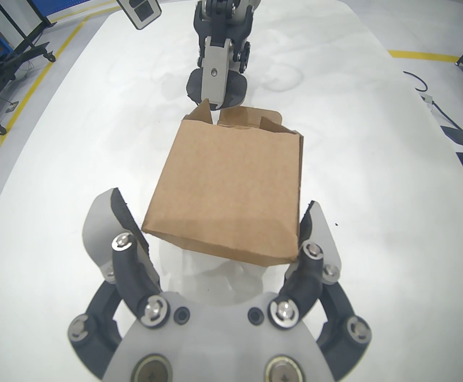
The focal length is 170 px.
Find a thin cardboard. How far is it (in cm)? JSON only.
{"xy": [225, 196], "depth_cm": 9.2}
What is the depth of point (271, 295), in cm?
6.3
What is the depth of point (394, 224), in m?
0.160
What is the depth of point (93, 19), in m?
1.940
